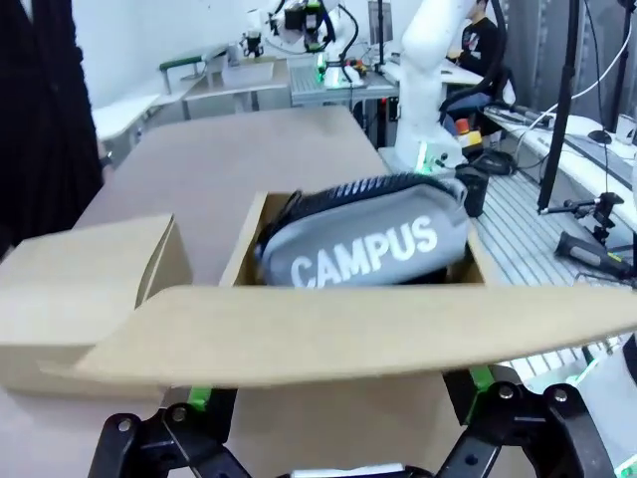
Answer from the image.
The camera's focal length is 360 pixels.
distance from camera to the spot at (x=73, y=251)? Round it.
33 cm
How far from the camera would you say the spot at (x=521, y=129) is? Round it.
94 cm
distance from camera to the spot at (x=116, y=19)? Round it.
248 cm
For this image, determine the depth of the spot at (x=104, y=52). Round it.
249 cm
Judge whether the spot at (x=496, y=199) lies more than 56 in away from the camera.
Nope
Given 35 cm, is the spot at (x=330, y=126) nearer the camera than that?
Nope
